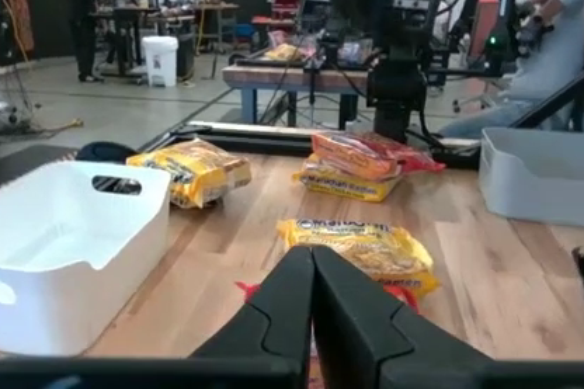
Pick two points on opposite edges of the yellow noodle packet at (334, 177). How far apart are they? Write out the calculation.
True span ≈ 12.1 cm
Endpoints: (302, 169), (389, 193)
Span in pixels = √((389 - 302)² + (193 - 169)²) = 90 px
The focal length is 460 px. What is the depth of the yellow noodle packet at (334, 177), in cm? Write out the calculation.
Depth = focal length × true span / span in pixels = 460 × 12.1 / 90 = 61.8 cm
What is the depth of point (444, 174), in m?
0.703
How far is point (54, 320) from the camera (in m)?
0.310
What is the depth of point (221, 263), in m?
0.453
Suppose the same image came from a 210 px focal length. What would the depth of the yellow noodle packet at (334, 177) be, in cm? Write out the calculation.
Depth = focal length × true span / span in pixels = 210 × 12.1 / 90 = 28.2 cm
